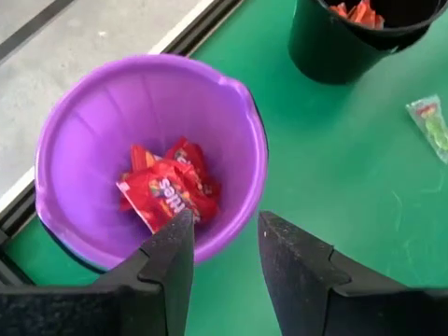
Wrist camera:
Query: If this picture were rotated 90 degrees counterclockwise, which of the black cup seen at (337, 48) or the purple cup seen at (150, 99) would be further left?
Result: the black cup
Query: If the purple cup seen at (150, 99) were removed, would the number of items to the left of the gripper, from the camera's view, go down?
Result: yes
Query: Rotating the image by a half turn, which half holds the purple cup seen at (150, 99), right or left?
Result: right
